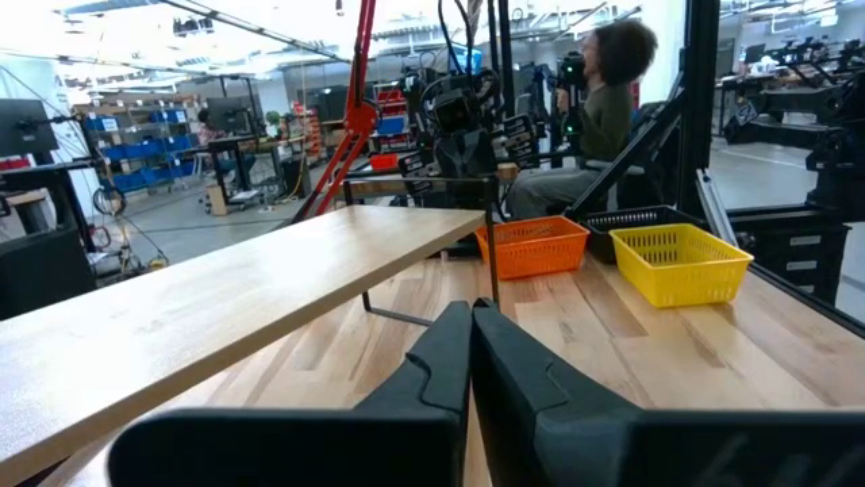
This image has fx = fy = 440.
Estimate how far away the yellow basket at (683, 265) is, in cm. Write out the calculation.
Real size ~ 15.2 cm
Edge pixels: (619, 269), (751, 258)
Apparent size = sqrt((751 - 619)**2 + (269 - 258)**2) = 132 px
Depth = focal length * real size / apparent size = 440 * 15.2 / 132 = 50.7 cm
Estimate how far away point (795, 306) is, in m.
0.477
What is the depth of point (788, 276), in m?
0.721
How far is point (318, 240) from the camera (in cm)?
41.6
